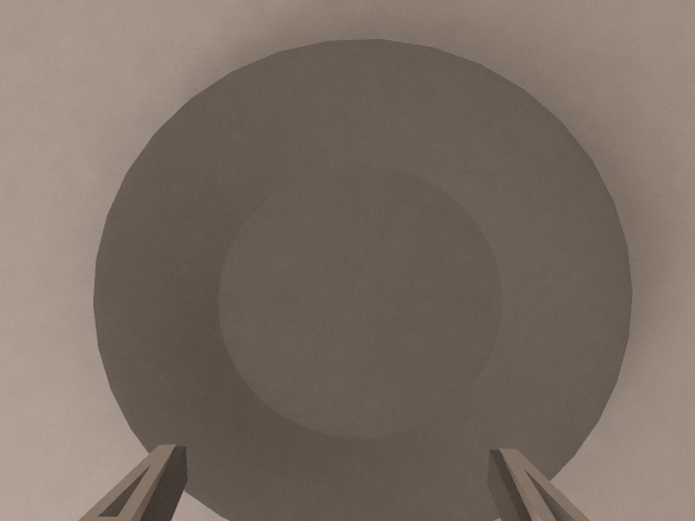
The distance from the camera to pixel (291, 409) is 21.7 cm.
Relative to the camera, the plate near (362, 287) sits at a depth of 20.7 cm.
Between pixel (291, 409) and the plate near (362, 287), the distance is 5.0 cm.
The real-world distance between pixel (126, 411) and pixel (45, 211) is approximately 7.2 cm.
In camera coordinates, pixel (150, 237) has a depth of 19.3 cm.
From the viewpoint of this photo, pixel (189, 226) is 19.6 cm away.
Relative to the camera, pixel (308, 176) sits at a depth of 19.9 cm.
